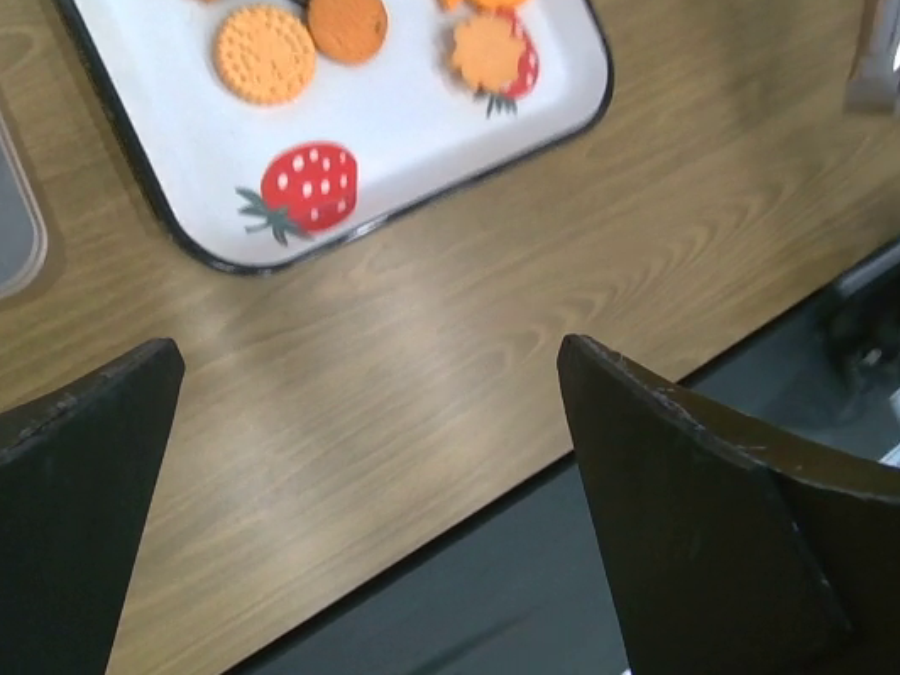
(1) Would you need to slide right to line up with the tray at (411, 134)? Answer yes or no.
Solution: Yes
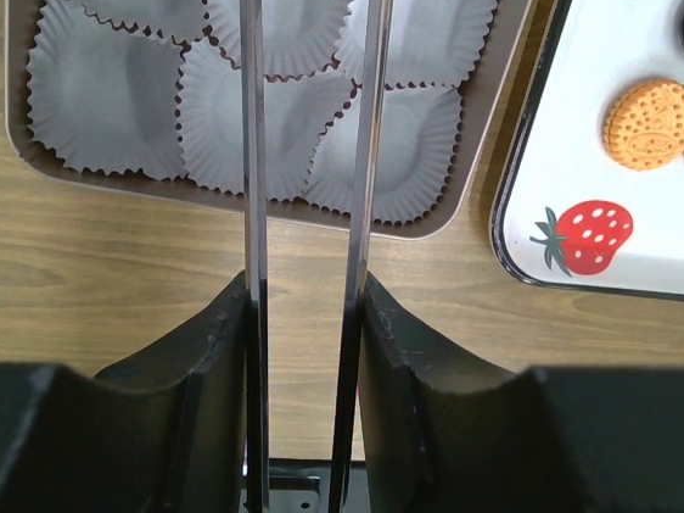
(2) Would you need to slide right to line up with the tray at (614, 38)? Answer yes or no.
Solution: Yes
